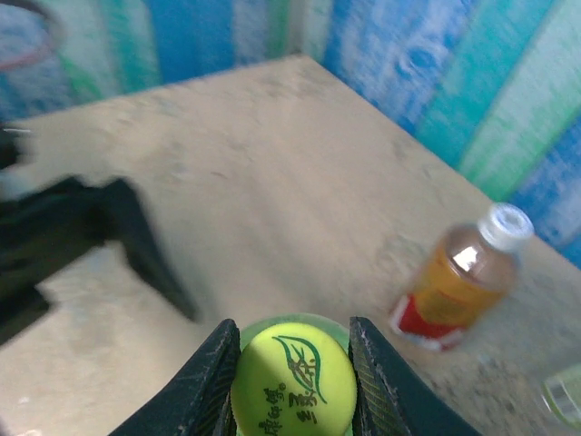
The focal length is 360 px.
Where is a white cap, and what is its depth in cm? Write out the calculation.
Position in the image: (507, 227)
Opposite edges: (489, 243), (522, 210)
Size in pixels = √((522 − 489)² + (243 − 210)²) = 47 px
Actual size ≈ 3.5 cm
Distance from the camera = focal length × actual size / size in pixels = 360 × 3.5 / 47 = 26.8 cm
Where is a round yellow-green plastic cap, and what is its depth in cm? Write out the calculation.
Position in the image: (293, 386)
Opposite edges: (234, 379), (354, 379)
Size in pixels = 354 − 234 = 120 px
Actual size ≈ 2.8 cm
Distance from the camera = focal length × actual size / size in pixels = 360 × 2.8 / 120 = 8.4 cm
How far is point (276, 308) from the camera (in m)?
0.394
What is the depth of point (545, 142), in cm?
46.3
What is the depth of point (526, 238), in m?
0.250
